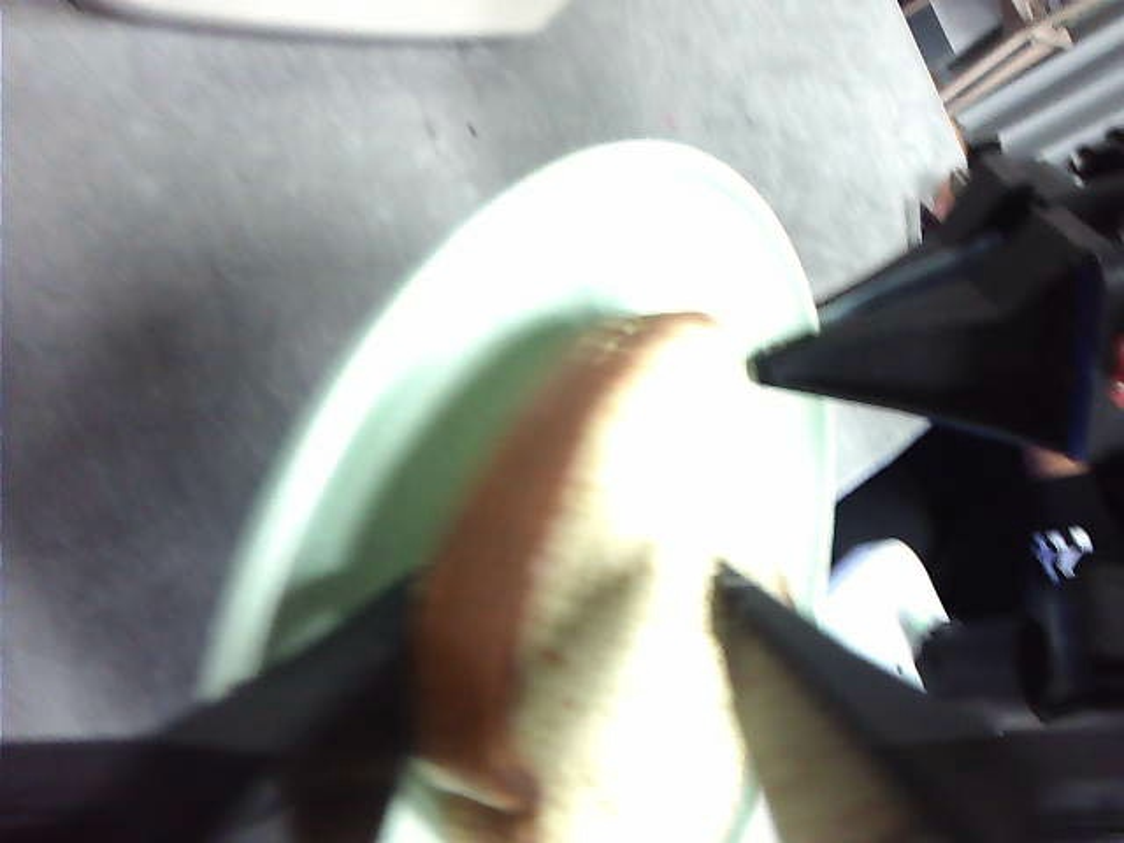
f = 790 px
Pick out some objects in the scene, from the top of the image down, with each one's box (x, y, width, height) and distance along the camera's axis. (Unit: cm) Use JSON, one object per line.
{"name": "light green plate", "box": [202, 140, 632, 555], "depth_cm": 11.2}
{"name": "white object", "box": [817, 539, 131, 149], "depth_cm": 48.1}

